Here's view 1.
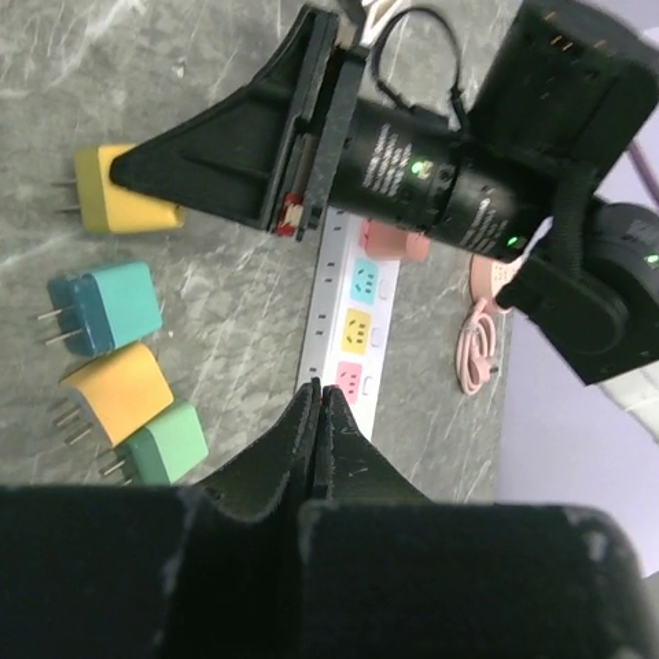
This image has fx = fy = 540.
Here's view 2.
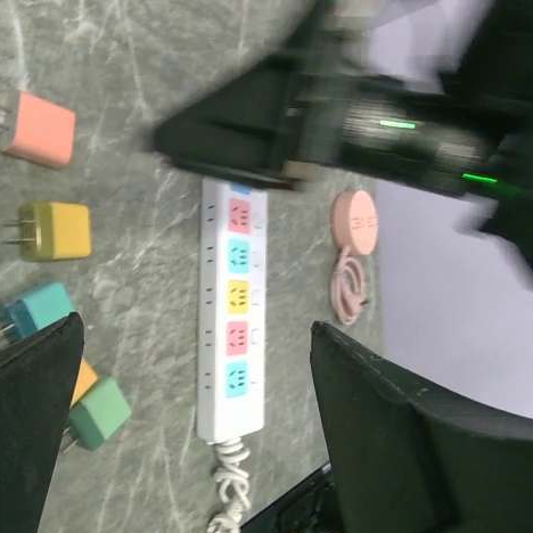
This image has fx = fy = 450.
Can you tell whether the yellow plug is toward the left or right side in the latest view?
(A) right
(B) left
(B) left
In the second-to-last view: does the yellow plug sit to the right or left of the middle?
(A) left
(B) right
(A) left
